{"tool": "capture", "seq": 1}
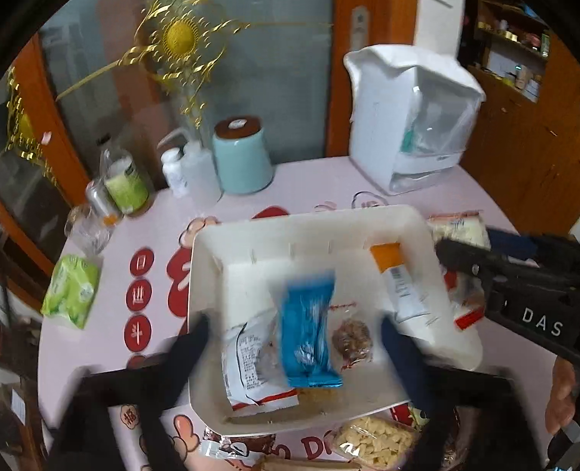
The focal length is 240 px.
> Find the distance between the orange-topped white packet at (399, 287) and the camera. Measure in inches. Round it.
12 inches.
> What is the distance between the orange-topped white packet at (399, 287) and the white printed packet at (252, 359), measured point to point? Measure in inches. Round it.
9 inches.
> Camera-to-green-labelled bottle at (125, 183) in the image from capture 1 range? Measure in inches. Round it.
14 inches.
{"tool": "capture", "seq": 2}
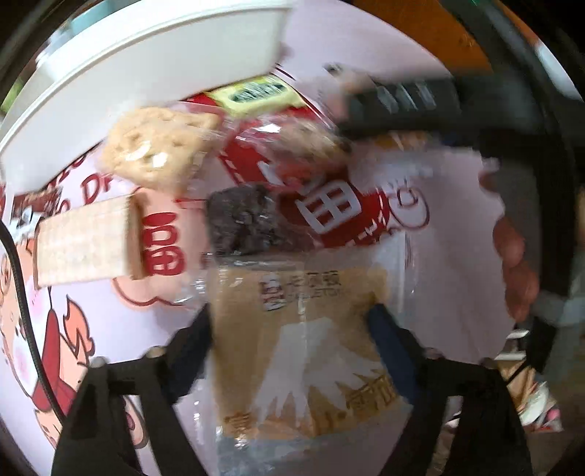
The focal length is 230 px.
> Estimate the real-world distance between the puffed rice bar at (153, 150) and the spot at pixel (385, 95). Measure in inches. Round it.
5 inches.
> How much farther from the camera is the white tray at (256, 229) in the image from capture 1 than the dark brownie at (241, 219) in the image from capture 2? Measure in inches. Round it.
7 inches.
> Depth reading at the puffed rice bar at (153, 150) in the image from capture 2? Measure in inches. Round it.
4 inches.
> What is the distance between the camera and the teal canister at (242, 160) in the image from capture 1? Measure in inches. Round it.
16 inches.
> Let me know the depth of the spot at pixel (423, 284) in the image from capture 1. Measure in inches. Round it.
12 inches.
